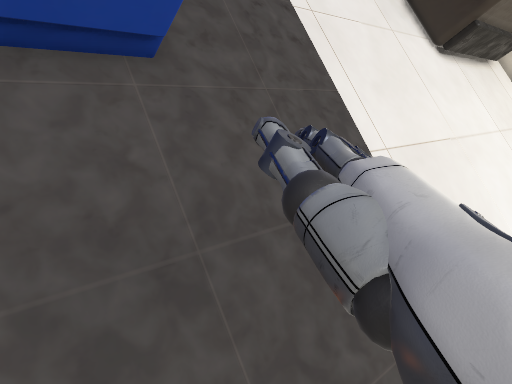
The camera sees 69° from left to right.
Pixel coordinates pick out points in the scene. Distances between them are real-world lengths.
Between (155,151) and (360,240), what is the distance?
426 mm

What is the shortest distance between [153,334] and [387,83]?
88.2 cm

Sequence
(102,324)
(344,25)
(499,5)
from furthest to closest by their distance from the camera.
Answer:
(499,5), (344,25), (102,324)

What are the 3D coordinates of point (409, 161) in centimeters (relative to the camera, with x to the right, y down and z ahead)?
(36.2, -7.2, 88.1)

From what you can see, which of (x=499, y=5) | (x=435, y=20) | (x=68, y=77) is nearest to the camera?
(x=68, y=77)

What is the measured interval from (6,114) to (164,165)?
179 millimetres

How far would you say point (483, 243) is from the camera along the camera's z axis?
0.269 feet

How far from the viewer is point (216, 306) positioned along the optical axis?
1.453ft

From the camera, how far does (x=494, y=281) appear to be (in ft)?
0.233

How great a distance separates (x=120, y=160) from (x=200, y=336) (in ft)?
0.749

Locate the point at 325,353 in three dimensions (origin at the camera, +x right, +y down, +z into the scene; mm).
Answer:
(93, 217, 501)

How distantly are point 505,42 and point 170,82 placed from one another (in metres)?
1.547

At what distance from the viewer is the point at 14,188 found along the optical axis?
0.377 metres

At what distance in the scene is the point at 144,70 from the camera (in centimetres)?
53.9

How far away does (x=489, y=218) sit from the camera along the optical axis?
99.0 cm

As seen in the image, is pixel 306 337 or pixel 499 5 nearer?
pixel 306 337

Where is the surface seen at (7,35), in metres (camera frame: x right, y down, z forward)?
(-0.283, -0.178, 0.425)

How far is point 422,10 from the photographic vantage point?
53.38 inches

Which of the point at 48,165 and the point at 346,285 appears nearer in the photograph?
the point at 346,285

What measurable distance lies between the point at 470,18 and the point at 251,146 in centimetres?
110.8

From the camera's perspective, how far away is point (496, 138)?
4.284 ft

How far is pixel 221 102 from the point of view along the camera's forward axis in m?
0.599

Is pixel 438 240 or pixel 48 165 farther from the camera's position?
pixel 48 165
